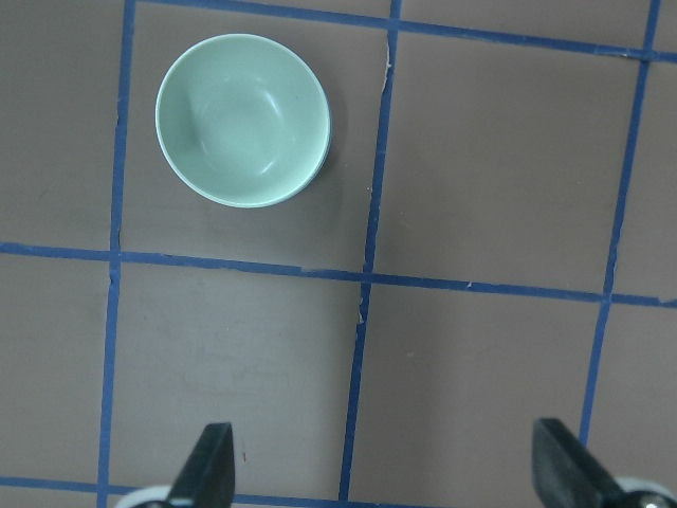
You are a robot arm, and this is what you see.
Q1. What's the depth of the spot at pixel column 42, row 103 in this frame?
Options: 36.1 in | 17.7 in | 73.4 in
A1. 17.7 in

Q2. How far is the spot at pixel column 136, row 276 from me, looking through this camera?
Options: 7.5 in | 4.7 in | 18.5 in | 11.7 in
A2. 18.5 in

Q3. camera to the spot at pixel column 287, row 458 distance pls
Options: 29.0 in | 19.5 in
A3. 19.5 in

